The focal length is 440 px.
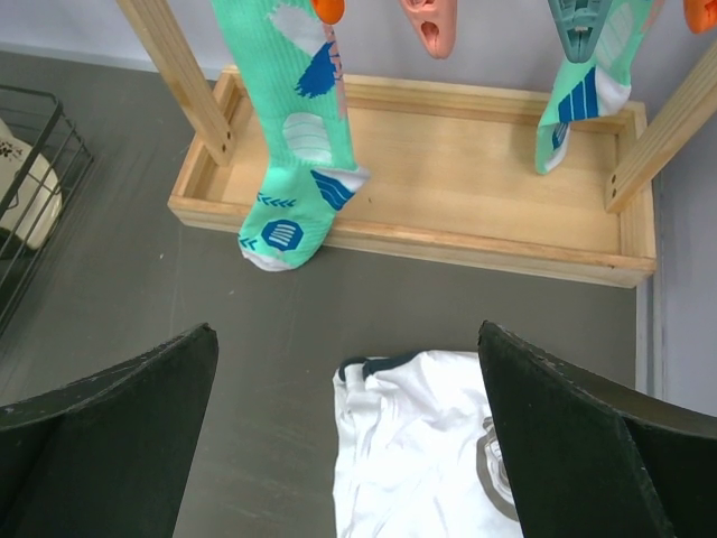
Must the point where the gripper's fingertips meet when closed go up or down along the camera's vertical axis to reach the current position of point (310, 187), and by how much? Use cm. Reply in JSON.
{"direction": "up", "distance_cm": 10.6}

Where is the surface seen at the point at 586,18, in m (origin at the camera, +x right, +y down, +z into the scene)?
(0.096, -0.107, 0.183)

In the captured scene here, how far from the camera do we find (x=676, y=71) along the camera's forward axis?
1.740 feet

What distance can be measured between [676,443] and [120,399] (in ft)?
0.310

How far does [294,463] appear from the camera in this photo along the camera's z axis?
18.31 inches

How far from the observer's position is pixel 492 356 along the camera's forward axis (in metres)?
0.136

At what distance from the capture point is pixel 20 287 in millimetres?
567

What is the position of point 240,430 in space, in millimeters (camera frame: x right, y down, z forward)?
(-130, 174, 481)

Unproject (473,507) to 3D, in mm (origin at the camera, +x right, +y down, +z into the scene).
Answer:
(108, 220, 409)

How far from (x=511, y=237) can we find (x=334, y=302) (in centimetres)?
23.3

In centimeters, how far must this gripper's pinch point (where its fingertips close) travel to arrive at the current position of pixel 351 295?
38.3

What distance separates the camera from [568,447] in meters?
0.088

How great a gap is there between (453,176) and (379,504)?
0.400 meters

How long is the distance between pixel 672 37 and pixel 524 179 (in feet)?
0.715

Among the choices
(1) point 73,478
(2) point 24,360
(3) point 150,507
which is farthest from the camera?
(2) point 24,360

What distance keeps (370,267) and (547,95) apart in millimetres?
320

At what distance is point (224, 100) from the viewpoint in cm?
61.0

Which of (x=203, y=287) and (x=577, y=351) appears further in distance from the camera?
(x=203, y=287)

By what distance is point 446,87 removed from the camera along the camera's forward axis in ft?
1.929

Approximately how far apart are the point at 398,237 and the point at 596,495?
1.422ft

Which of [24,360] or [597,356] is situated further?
[24,360]

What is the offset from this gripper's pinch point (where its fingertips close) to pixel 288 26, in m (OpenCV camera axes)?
(-0.042, -0.182, 0.137)

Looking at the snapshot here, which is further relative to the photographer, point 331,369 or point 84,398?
point 331,369

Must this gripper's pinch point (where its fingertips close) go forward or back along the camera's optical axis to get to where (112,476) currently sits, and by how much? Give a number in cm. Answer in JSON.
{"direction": "back", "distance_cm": 6.5}

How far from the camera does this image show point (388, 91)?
0.604 metres

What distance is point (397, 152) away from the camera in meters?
0.601

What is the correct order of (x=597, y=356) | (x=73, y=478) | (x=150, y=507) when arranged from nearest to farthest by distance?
(x=73, y=478), (x=150, y=507), (x=597, y=356)
